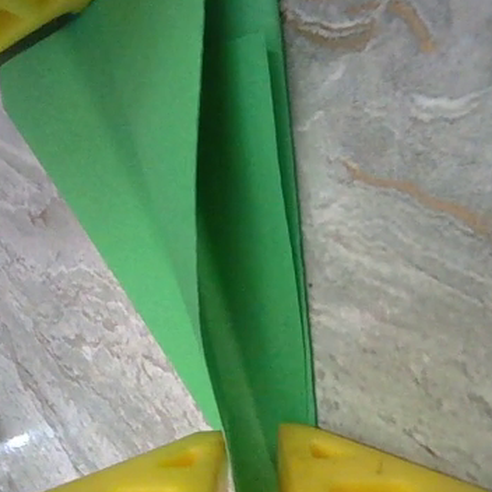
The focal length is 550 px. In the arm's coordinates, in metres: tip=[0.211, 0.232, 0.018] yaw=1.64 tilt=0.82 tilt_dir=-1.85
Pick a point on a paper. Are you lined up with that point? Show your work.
Paper: pixel (150, 106)
Where the gripper would land if lowered vertically: (265, 449)
Error right in the image ≈ -0.025 m
Error up in the image ≈ 0.060 m
Image right, in the arm's axes = (cos(yaw), sin(yaw)) = (cos(1.64), sin(1.64)) = (-0.069, 0.998)
Image up, in the arm's axes = (-sin(yaw), cos(yaw)) = (-0.998, -0.069)
Move = error right * image right + error up * image up = -0.025 * (-0.069, 0.998) + 0.060 * (-0.998, -0.069) = (-0.058, -0.029) m
Target = tip + move = (0.211, 0.232) + (-0.058, -0.029) = (0.153, 0.203) m
Distance to move = sqrt((-0.058)^2 + (-0.029)^2) = 0.065 m
Lined up (within 0.02 m)? 0.065 >= 0.02, so no
